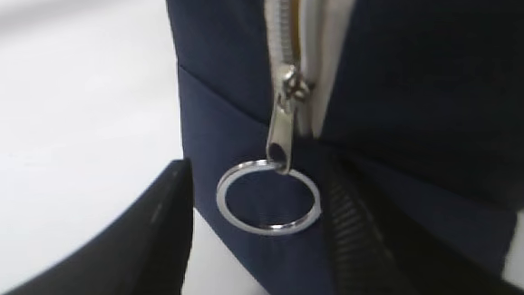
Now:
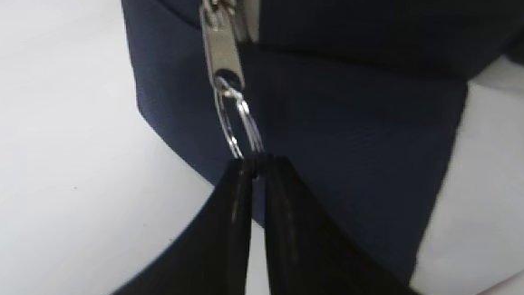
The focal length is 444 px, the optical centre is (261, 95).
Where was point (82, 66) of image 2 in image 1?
[133, 128]
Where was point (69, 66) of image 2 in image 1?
[121, 127]
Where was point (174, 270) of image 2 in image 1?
on the gripper
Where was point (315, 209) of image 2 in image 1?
on the gripper
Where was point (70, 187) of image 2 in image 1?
hidden
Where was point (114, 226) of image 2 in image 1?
out of view
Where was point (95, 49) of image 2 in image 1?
[146, 112]
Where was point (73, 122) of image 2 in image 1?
[123, 183]
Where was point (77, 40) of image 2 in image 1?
[130, 102]
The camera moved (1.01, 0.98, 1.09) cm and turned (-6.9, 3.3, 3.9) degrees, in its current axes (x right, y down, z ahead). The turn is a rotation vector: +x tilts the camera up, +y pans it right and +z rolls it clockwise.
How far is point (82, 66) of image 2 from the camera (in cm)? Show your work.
Same point in image 1: (133, 128)
Lens distortion: small
Without the rotation = (133, 128) rotated by (6.9, -3.3, -3.9) degrees = (106, 84)
Parallax in x = 106 - 82 = 24 px
Pixels from centre = 106 - 261 = -155 px
Depth = (focal length × move right - pixels from centre × move ahead) / parallax = (444 × 1.01 - (-155) × 1.09) / 24 = (448.44 - (-168.95)) / 24 = 617.39 / 24 = 25.7 cm
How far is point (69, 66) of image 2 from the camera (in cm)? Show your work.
Same point in image 1: (121, 127)
Lens distortion: small
Without the rotation = (121, 127) rotated by (6.9, -3.3, -3.9) degrees = (93, 84)
Parallax in x = 93 - 69 = 24 px
Pixels from centre = 93 - 261 = -168 px
Depth = (focal length × move right - pixels from centre × move ahead) / parallax = (444 × 1.01 - (-168) × 1.09) / 24 = (448.44 - (-183.12)) / 24 = 631.56 / 24 = 26.3 cm
